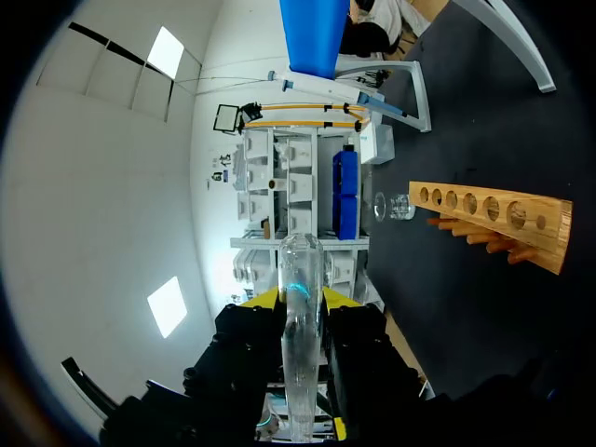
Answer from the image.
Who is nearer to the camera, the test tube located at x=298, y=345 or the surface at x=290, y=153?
the test tube located at x=298, y=345

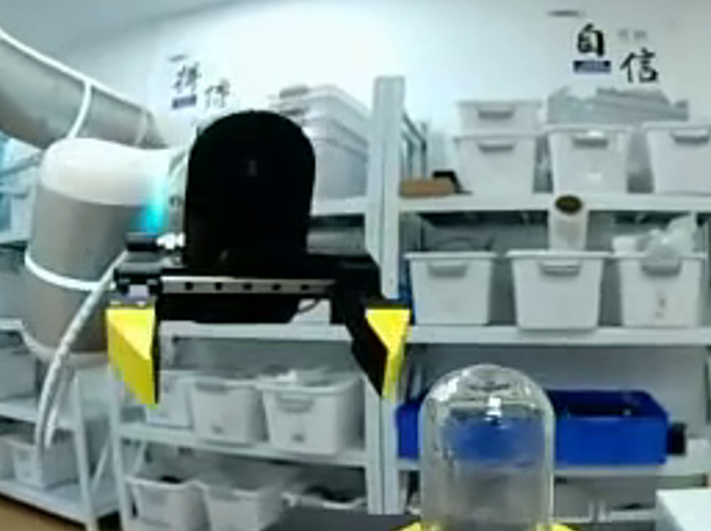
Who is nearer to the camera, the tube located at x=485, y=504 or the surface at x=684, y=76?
the tube located at x=485, y=504

